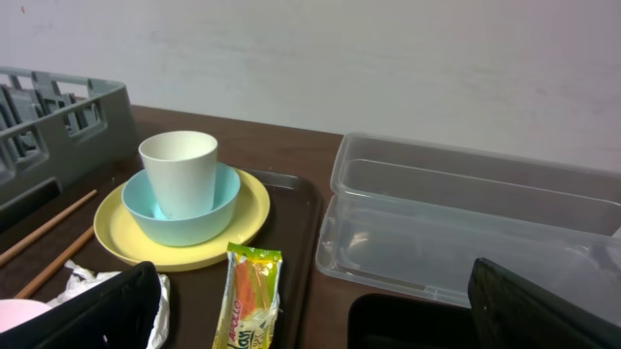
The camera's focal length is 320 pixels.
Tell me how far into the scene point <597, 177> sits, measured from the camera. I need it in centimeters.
33.1 centimeters.
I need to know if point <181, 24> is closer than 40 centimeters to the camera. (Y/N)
N.
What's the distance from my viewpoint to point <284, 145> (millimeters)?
550 millimeters.
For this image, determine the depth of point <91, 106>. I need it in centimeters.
40.7 centimeters.
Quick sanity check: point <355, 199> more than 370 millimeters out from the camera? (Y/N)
N.
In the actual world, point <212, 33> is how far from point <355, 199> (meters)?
0.461 meters.
